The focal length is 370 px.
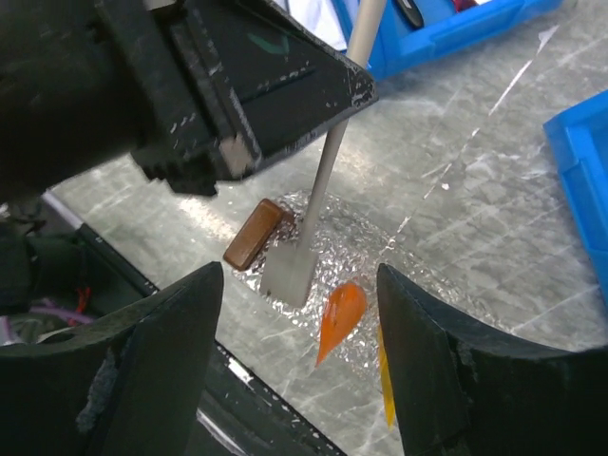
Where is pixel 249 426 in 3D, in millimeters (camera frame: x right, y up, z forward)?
(-60, -197, 364)

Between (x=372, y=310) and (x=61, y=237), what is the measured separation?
1.082 feet

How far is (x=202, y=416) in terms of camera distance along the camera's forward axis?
1.218 feet

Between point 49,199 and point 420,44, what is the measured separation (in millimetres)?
417

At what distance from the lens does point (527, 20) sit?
337 mm

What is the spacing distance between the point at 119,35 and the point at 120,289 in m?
0.36

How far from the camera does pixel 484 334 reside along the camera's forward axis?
0.257 ft

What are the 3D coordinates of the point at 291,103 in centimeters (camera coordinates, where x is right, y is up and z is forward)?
(-0.7, 4.5, 13.7)

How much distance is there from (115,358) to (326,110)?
0.373ft

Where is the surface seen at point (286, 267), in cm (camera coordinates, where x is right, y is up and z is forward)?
(-1.1, -1.8, 16.4)

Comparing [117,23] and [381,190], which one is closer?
[117,23]

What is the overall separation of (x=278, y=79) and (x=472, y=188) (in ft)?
0.85

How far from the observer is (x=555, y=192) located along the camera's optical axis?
12.87 inches

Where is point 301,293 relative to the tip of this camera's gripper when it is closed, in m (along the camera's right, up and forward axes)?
(0.001, -0.011, 0.013)

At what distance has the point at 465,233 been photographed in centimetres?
33.9

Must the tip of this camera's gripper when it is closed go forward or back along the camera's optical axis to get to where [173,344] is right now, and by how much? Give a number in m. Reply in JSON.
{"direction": "back", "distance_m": 0.052}

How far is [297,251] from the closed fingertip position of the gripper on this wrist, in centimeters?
1.6

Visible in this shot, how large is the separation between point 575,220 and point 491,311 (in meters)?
0.10

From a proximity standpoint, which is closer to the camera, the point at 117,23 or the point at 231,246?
the point at 117,23

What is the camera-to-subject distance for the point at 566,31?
33.1 cm

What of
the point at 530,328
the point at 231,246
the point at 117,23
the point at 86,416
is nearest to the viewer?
the point at 86,416

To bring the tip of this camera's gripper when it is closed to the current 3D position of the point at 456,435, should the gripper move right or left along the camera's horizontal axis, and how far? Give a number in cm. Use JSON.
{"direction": "right", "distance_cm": 3.3}

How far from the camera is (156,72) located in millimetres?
92

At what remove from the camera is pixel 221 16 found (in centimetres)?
12.3

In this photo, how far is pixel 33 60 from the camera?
8.5cm

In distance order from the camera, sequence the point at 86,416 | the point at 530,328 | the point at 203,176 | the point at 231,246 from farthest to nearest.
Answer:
the point at 530,328, the point at 231,246, the point at 203,176, the point at 86,416

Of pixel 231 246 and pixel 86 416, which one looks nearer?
pixel 86 416
